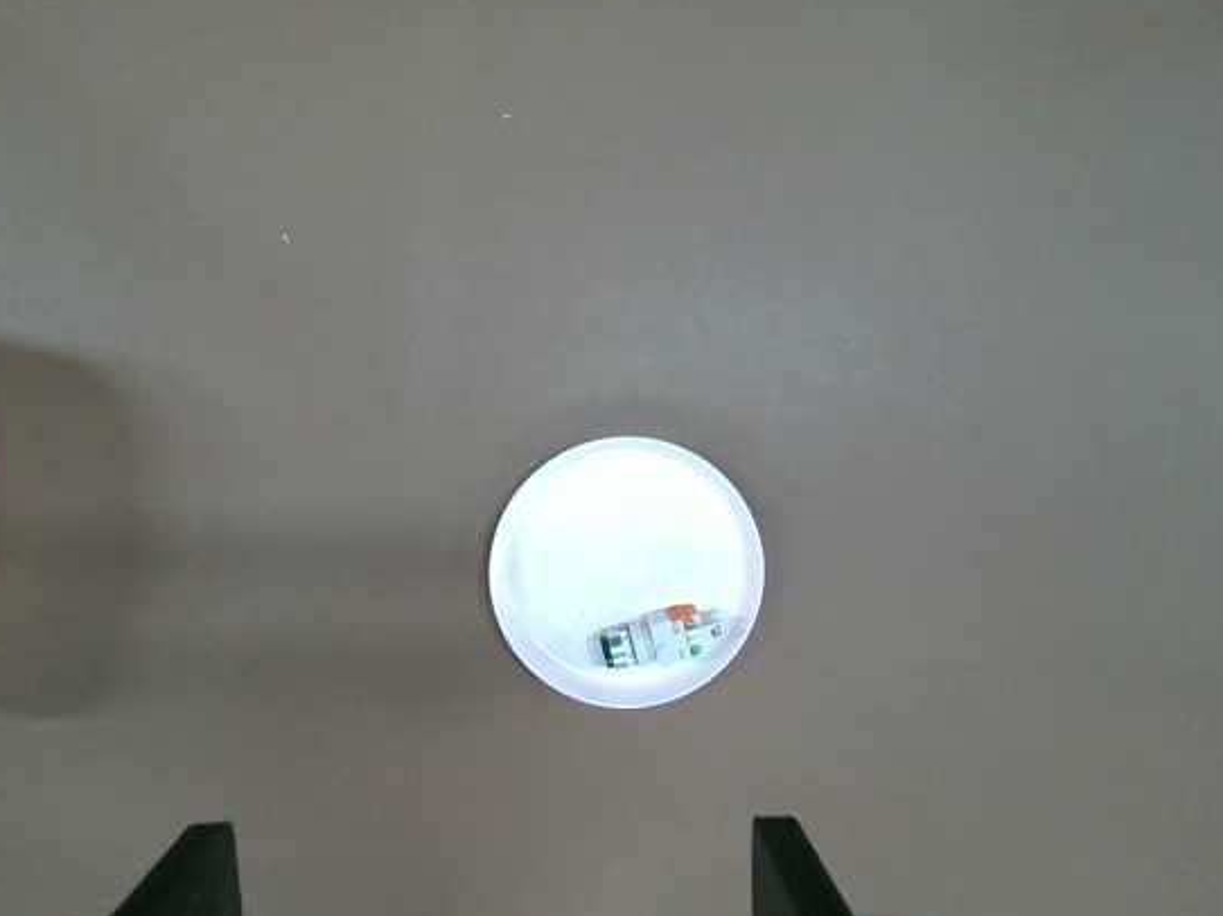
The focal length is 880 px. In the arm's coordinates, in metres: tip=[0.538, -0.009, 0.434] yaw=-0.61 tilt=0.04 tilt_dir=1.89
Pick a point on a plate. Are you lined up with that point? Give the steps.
Plate: at (626, 526)
Going straight down, the gripper lands at: (551, 546)
Error right in the image ≈ 0.052 m
Error up in the image ≈ 0.013 m
Image right, in the arm's axes = (cos(yaw), sin(yaw)) = (cos(-0.61), sin(-0.61)) = (0.820, -0.573)
Image up, in the arm's axes = (-sin(yaw), cos(yaw)) = (0.573, 0.820)
Move = error right × image right + error up × image up = 0.052 × (0.820, -0.573) + 0.013 × (0.573, 0.820) = (0.050, -0.019) m
Goal = tip + move = (0.538, -0.009) + (0.050, -0.019) = (0.588, -0.028) m
Distance to move = √(0.050² + (-0.019)²) = 0.053 m
Lined up (within 0.02 m)? 0.053 ≥ 0.02, so no
